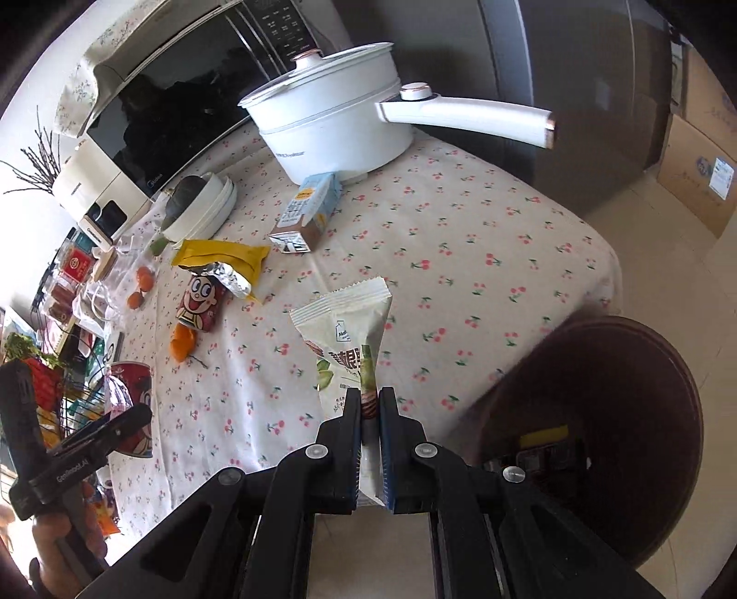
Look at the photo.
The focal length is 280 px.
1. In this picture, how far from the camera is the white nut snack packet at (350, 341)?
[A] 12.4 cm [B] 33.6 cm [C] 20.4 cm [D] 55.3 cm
[A]
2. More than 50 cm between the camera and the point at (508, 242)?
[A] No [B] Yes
[A]
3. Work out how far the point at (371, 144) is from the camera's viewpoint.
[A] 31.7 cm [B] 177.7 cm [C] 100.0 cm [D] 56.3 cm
[A]
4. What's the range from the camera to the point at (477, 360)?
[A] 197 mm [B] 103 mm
[A]
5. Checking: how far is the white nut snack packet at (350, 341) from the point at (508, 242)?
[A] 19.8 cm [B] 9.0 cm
[A]
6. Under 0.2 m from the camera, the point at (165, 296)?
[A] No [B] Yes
[A]
